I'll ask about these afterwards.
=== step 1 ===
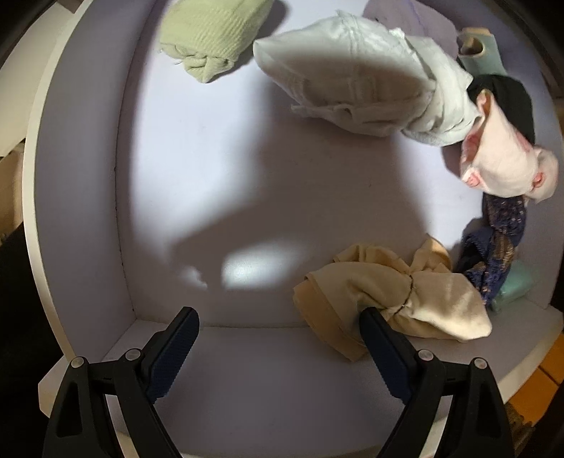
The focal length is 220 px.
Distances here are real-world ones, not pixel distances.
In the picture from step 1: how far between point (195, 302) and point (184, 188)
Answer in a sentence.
It's about 72 mm.
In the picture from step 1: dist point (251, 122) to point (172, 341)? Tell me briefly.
Roughly 118 mm.
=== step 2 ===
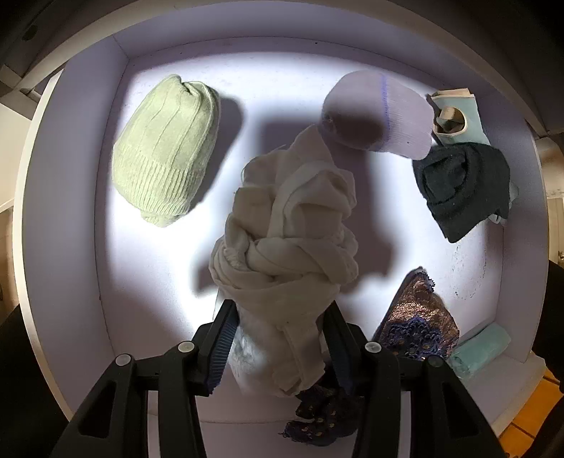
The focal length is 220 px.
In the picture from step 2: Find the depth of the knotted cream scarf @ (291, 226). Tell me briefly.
Around 83 mm.
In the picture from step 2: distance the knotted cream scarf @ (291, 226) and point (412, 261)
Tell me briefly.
approx 147 mm
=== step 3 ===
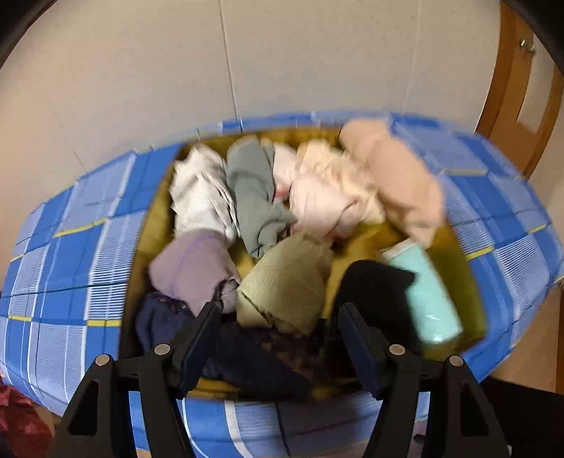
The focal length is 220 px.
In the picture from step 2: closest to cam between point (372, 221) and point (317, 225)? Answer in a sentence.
That's point (317, 225).
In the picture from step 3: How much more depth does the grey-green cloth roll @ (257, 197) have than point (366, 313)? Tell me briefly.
About 80 mm further away.
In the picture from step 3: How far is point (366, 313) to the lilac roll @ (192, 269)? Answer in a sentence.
It's about 122 mm.
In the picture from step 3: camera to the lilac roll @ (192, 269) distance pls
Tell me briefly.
148 mm.
